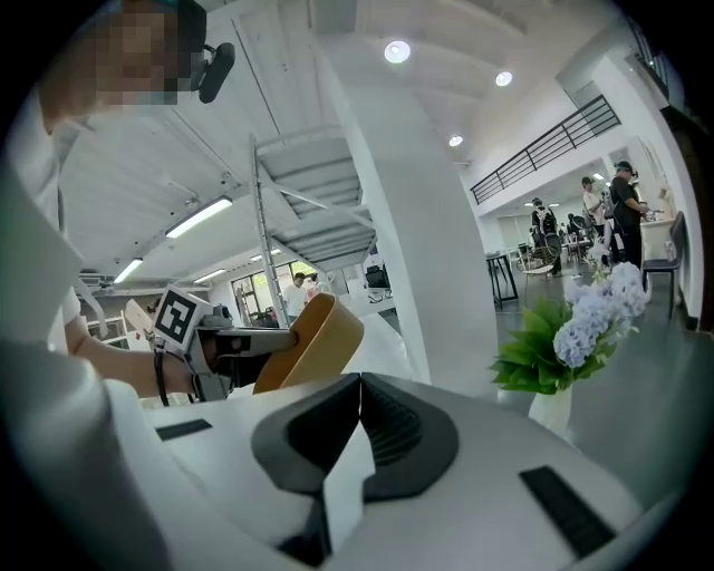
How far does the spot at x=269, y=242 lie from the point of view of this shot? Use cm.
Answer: around 62.1 cm
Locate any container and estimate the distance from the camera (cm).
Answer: x=307, y=334, 23.9 cm
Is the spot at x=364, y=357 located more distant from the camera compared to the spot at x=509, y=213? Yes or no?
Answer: no
